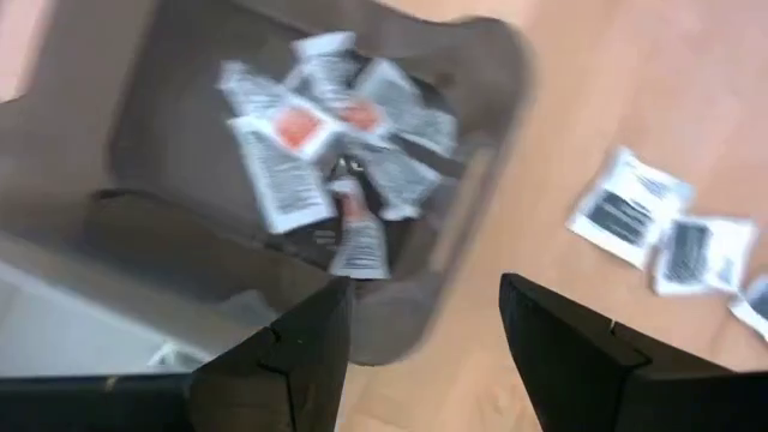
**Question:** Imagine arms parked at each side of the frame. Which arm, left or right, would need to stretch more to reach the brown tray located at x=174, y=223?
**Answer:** Right

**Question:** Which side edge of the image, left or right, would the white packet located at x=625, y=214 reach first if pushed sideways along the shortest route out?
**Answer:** Right

